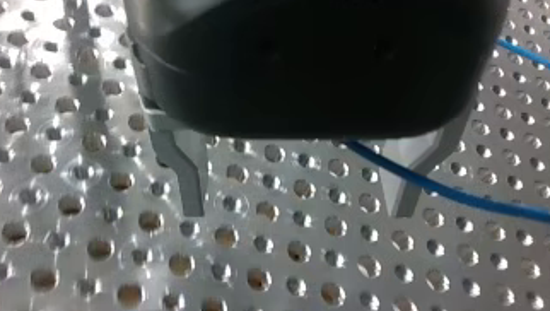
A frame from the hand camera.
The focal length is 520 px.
camera-to-surface at (50, 45) minus camera-to-surface at (31, 180)? A rough figure will do. Use a full sentence.
Subtracting the depth of the surface at (31, 180) from that of the surface at (50, 45) gives 3 cm.
